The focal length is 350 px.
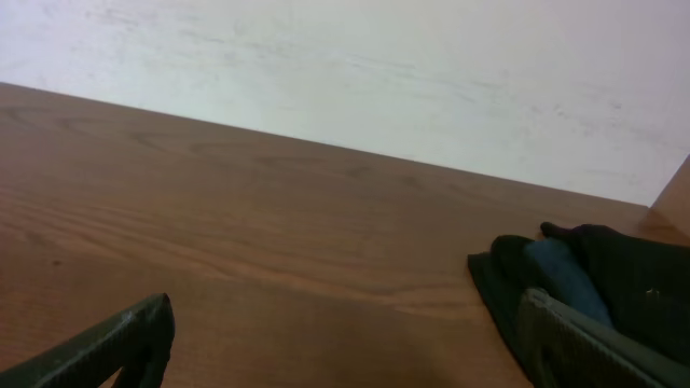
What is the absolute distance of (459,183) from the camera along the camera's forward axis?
1.860 feet

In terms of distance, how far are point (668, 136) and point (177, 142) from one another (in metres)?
0.77

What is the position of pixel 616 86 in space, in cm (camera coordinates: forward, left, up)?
(53.0, -42.0, 16.2)

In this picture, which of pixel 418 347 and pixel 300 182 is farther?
pixel 300 182

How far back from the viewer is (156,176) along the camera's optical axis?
0.44 m

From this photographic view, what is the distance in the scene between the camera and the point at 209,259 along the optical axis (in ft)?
1.09

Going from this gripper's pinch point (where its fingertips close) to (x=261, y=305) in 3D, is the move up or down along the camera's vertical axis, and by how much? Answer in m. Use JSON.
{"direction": "down", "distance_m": 0.062}

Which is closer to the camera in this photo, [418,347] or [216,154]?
[418,347]

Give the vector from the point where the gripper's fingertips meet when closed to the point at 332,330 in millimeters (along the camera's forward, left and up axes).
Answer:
(196, 8, -80)

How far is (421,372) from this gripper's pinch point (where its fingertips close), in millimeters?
216

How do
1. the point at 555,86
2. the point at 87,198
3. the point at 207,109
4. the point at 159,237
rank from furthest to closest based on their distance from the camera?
1. the point at 207,109
2. the point at 555,86
3. the point at 87,198
4. the point at 159,237

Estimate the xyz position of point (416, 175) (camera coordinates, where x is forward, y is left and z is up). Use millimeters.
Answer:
(563, -120, 28)

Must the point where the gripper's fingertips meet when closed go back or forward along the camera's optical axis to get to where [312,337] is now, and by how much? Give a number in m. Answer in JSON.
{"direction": "forward", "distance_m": 0.187}

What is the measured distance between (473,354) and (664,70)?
534 millimetres

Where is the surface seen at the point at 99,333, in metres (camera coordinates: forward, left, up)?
(0.071, 0.050, -0.029)

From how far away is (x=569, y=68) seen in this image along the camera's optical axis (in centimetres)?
52.1

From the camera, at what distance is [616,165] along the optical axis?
58.8 cm

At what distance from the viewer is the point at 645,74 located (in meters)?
0.52

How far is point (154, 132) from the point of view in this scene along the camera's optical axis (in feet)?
1.76

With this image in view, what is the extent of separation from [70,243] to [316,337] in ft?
0.80

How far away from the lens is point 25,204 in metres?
0.35

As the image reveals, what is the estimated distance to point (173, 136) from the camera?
536 millimetres

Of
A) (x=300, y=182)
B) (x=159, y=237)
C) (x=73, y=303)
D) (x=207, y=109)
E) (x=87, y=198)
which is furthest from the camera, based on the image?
(x=207, y=109)

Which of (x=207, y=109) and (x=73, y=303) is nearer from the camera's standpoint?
(x=73, y=303)

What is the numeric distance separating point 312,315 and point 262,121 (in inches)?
15.21

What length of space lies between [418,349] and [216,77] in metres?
0.50

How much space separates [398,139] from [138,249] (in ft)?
1.36
